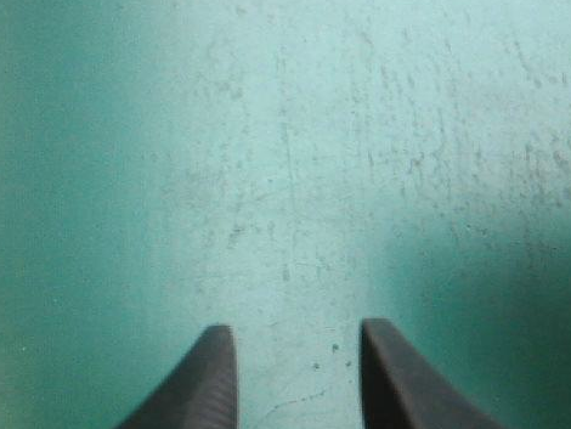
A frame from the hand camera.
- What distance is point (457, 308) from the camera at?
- 12.9 in, roughly.
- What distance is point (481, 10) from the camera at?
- 14.9 in, roughly.
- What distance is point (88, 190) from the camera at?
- 12.0 in, roughly.
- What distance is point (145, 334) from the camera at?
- 11.5 in, roughly.
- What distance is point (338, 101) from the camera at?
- 13.6 in, roughly.
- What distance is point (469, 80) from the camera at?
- 14.4 in, roughly.
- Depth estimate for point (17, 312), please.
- It's 11.2 in away.
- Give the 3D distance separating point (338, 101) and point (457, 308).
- I'd say 5.2 in.
